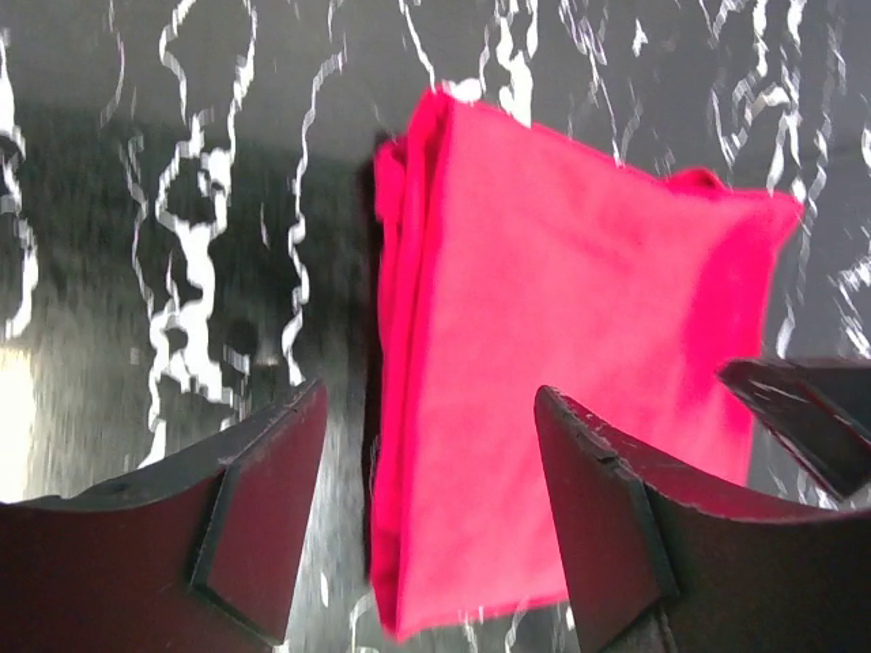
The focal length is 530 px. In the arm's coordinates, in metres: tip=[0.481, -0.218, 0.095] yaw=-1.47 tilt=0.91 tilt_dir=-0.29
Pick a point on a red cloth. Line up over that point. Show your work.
Red cloth: at (542, 264)
Where the gripper would land: (346, 368)
Error right in the picture: about 0.077 m
Error up in the picture: about 0.044 m
Picture right, in the arm's axes = (cos(yaw), sin(yaw)) = (cos(-1.47), sin(-1.47)) = (0.101, -0.995)
Picture up, in the arm's axes = (-sin(yaw), cos(yaw)) = (0.995, 0.101)
Move = error right * picture right + error up * picture up = 0.077 * (0.101, -0.995) + 0.044 * (0.995, 0.101) = (0.052, -0.072) m
New position = tip + move = (0.481, -0.218) + (0.052, -0.072) = (0.533, -0.290) m
Distance to move = sqrt(0.052^2 + (-0.072)^2) = 0.089 m
Lined up before moving (within 0.02 m)? 0.089 >= 0.02, so no
